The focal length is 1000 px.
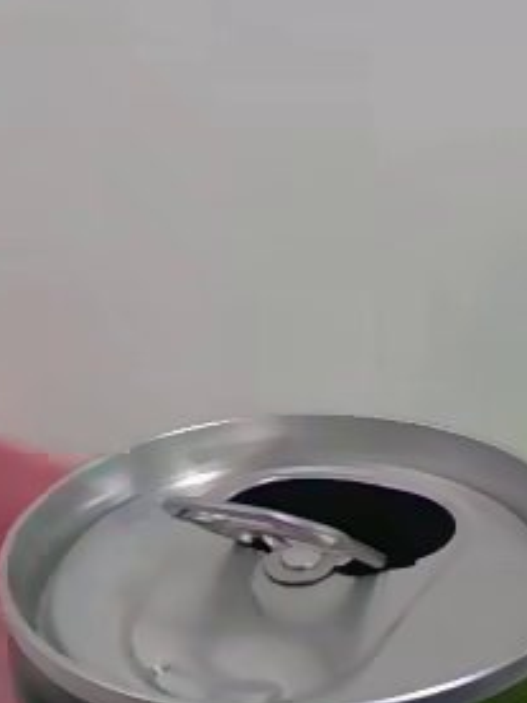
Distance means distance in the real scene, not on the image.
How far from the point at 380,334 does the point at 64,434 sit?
0.158 metres

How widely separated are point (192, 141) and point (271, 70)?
0.046 meters

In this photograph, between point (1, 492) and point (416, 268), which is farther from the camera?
point (416, 268)

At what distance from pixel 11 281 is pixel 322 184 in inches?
5.67

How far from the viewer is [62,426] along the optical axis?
0.453 meters

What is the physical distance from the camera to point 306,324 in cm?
47.9

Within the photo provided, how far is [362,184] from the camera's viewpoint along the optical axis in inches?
18.58

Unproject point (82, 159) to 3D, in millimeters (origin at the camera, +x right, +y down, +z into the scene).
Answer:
(-74, -78, 429)

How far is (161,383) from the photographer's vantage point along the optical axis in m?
0.463

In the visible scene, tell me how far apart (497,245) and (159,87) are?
0.600 ft

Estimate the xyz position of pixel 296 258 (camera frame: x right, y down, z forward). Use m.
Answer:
(0.016, -0.042, 0.470)

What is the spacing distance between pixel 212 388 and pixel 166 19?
0.159 metres

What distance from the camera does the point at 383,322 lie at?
1.614 feet

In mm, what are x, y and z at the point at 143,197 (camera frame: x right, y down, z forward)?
(-51, -65, 441)

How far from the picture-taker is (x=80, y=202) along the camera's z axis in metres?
0.433

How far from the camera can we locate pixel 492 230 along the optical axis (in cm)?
49.9

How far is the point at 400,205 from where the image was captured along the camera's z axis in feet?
1.577

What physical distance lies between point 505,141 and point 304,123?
105 millimetres

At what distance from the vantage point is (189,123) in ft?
1.443
